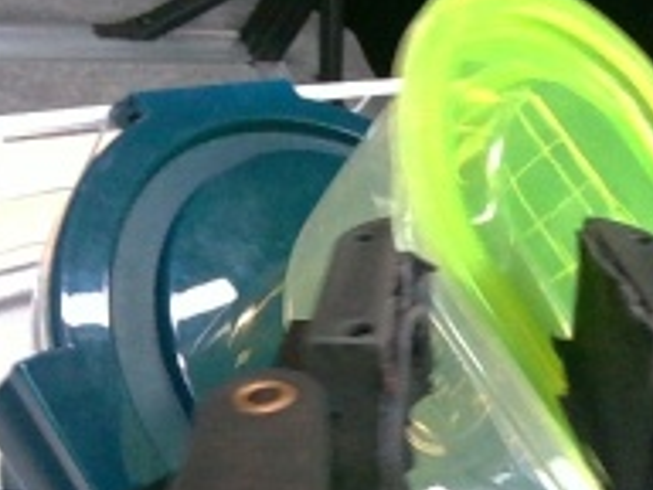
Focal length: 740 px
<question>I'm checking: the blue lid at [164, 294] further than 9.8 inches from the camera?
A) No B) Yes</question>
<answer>A</answer>
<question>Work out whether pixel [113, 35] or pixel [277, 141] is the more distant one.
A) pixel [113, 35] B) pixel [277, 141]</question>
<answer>A</answer>
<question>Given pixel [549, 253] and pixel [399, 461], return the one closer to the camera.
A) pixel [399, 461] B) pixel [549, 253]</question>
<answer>A</answer>
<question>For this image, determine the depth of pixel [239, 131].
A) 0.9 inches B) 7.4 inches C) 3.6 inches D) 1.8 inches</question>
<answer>B</answer>
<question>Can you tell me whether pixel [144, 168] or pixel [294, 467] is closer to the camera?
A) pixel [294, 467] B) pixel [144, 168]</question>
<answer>A</answer>
